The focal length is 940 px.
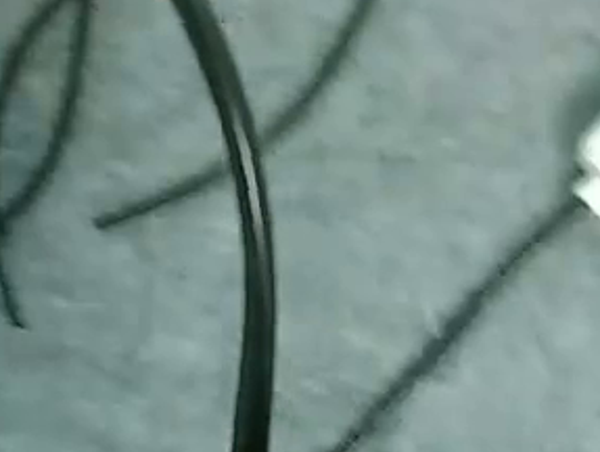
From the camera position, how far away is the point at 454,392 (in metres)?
0.273

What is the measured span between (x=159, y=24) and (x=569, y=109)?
129 mm

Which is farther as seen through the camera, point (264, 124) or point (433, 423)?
point (264, 124)

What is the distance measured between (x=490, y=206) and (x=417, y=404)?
6.3 cm

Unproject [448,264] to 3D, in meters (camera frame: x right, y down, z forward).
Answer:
(0.044, 0.012, 0.281)

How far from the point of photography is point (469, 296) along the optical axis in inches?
10.94

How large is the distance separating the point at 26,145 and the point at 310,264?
9.9 centimetres

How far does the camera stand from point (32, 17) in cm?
31.2

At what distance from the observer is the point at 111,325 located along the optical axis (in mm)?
289

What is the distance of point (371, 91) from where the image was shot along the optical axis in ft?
0.965

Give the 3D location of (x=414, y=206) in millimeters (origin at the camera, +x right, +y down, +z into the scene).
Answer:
(35, -6, 285)

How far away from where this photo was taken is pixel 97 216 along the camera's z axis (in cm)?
29.7

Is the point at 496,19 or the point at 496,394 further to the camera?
the point at 496,19

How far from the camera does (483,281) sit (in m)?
0.278

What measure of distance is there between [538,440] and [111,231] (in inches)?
5.66

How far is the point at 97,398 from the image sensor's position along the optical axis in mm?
285

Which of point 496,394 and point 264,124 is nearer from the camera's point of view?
point 496,394

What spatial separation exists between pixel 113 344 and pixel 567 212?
5.58 inches

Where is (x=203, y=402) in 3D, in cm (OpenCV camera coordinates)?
(-2.9, 5.3, 28.1)

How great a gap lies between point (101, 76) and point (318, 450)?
0.136 metres

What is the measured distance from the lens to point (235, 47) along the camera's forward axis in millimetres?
302
